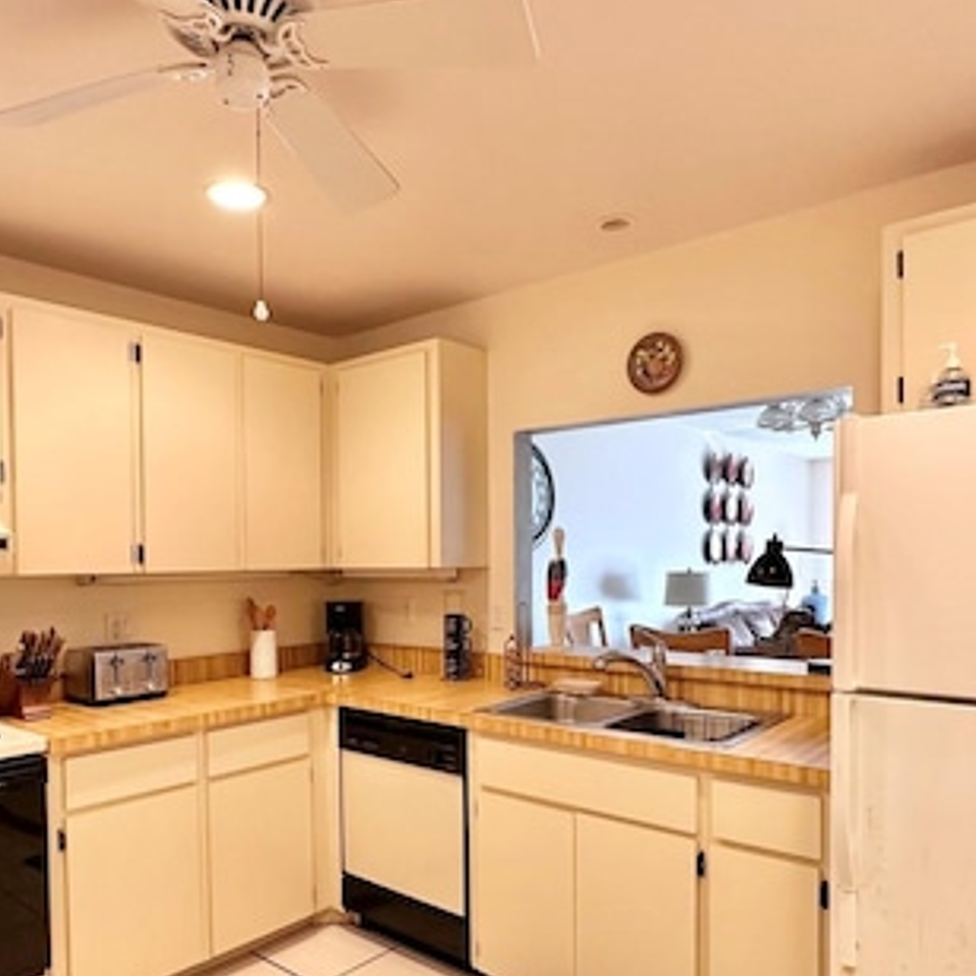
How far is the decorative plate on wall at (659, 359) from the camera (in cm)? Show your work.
Opposite edges: (655, 330), (655, 396)
Real size ≈ 23.0 cm
Apparent size = 396 − 330 = 66 px
Focal length ≈ 800 px
Depth = focal length × real size / apparent size = 800 × 23.0 / 66 = 278.8 cm
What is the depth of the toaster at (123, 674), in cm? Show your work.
Opposite edges: (64, 679), (170, 668)
Real size ≈ 38.4 cm
Apparent size = √((170 − 64)² + (679 − 668)²) = 107 px
Depth = focal length × real size / apparent size = 800 × 38.4 / 107 = 287.1 cm
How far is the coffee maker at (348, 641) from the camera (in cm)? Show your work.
Opposite edges: (344, 600), (346, 674)
Real size ≈ 33.4 cm
Apparent size = √((346 − 344)² + (674 − 600)²) = 74 px
Depth = focal length × real size / apparent size = 800 × 33.4 / 74 = 361.1 cm
